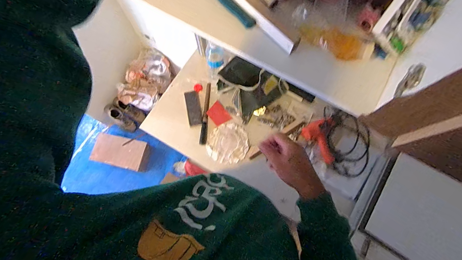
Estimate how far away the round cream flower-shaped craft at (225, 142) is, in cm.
105.7
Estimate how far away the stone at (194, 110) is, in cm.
109.7
